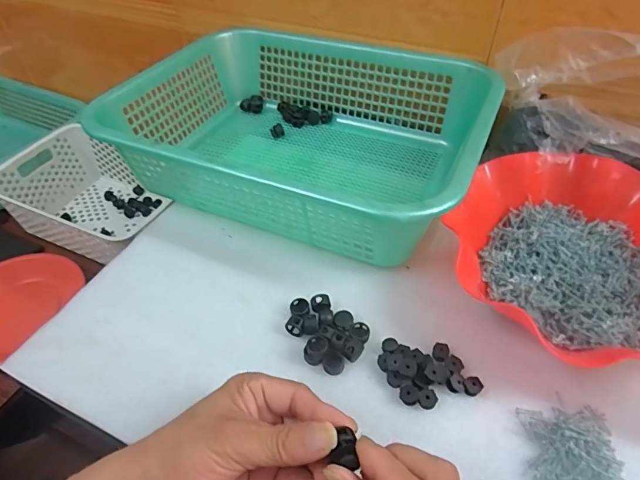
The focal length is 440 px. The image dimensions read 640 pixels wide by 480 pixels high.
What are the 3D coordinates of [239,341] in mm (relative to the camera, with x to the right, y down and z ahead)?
(-70, 88, 377)

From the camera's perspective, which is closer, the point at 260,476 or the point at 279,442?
the point at 279,442

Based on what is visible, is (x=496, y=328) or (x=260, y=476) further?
(x=496, y=328)

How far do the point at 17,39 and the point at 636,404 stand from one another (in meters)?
1.333

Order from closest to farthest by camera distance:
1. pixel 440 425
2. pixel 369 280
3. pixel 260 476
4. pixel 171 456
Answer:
pixel 171 456
pixel 260 476
pixel 440 425
pixel 369 280

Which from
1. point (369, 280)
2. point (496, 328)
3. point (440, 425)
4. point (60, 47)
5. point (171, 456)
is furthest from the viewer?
point (60, 47)

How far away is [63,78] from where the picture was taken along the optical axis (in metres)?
1.122

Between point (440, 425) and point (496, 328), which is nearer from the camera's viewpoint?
point (440, 425)

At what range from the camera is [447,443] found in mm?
310

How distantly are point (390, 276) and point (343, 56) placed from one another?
0.313 meters

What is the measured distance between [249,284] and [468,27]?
37.4 centimetres

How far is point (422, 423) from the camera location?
0.319m

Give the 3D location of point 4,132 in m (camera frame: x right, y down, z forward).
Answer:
(-0.739, -0.251, 1.026)

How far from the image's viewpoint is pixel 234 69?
0.616 metres

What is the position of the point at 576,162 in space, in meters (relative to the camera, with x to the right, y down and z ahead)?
(0.250, -0.076, 0.426)

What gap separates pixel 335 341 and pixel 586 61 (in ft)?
1.222

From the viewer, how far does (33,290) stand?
693 mm

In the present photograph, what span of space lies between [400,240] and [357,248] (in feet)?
0.138

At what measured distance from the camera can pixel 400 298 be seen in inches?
15.61

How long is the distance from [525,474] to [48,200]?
2.833 feet

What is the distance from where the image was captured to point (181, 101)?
0.559 meters

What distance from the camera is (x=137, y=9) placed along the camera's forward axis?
68.2cm

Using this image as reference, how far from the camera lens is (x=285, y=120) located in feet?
1.968
